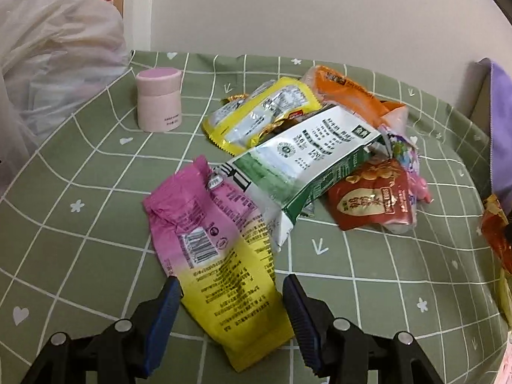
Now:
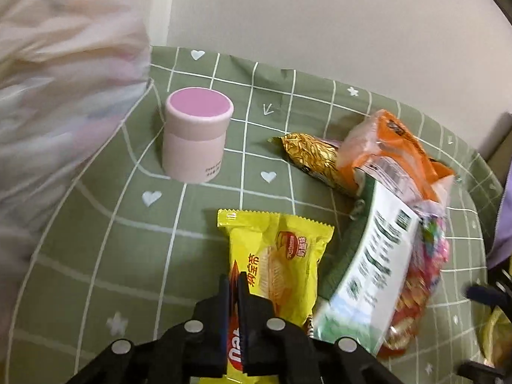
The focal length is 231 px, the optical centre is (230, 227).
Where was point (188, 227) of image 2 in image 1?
[146, 153]
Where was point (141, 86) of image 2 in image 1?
[121, 68]
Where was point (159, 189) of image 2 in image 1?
[132, 136]
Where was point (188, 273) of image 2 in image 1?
[138, 176]
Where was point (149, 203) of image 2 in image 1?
[123, 143]
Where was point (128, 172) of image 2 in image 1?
[112, 124]
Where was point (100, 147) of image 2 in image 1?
[91, 99]
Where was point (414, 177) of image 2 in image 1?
[362, 114]
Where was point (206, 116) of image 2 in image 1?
[161, 76]
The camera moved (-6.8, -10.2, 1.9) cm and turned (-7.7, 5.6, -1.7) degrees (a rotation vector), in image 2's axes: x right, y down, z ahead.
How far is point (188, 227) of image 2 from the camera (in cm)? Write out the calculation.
Same point in image 1: (146, 153)
Lens distortion: too large to triangulate
Depth ~ 16.8 cm
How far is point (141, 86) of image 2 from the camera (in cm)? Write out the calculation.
Same point in image 1: (121, 68)
Lens distortion: too large to triangulate
Depth ~ 13.3 cm
